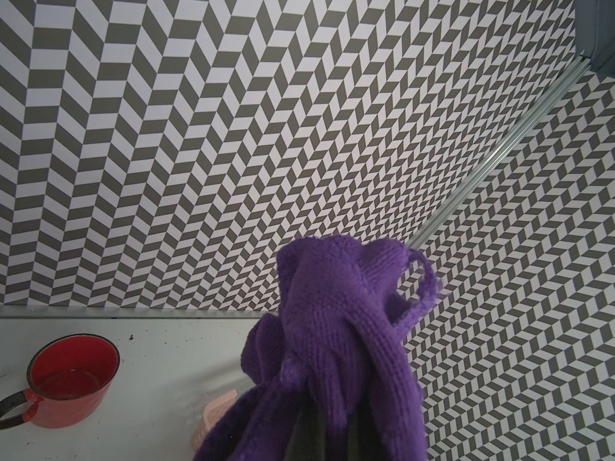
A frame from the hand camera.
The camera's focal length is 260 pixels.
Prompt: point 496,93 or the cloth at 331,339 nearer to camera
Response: cloth at 331,339

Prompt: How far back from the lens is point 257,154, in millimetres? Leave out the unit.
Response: 447

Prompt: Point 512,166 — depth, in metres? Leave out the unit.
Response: 0.700

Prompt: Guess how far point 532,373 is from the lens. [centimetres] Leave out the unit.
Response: 60.9

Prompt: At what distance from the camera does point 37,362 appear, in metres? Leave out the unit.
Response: 0.341

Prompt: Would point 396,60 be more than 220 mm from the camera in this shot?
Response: yes

